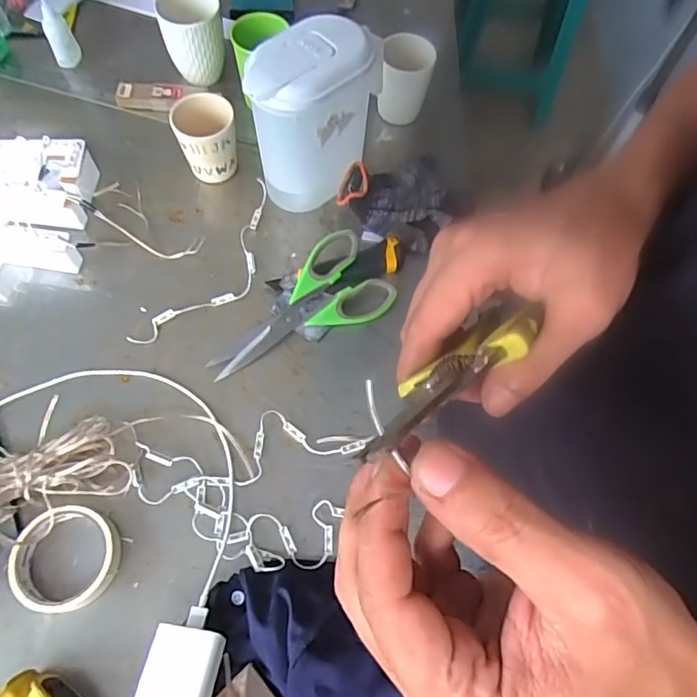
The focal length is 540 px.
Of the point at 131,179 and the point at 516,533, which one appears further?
the point at 131,179

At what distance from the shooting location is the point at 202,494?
1.761 ft

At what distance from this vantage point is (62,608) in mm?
484

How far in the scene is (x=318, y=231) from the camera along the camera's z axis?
0.680 meters

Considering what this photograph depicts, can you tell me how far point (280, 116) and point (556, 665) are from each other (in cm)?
52.3

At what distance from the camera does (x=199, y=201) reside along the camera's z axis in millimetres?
703

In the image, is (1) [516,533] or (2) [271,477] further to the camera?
(2) [271,477]

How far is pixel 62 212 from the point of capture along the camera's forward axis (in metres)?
0.662

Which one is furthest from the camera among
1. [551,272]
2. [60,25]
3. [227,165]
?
[60,25]

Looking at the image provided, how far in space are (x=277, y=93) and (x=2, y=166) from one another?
1.228 ft

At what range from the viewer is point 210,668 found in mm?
440

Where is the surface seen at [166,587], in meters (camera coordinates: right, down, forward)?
(-0.170, 0.223, 0.507)

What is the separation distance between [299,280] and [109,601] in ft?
1.217

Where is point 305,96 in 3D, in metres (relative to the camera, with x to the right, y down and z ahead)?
(-0.042, -0.246, 0.531)

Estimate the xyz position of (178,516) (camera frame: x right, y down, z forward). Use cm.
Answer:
(-16.8, 16.7, 53.8)

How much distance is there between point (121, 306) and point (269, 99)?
28.8 cm

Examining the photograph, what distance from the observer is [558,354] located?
22.9 cm

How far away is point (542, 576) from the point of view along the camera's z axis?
150 millimetres

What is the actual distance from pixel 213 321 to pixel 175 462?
16.7 cm

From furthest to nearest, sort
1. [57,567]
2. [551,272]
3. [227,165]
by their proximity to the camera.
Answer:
[227,165], [57,567], [551,272]

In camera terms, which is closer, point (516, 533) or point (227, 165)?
point (516, 533)

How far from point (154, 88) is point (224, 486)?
0.565m

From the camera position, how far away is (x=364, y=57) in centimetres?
55.7
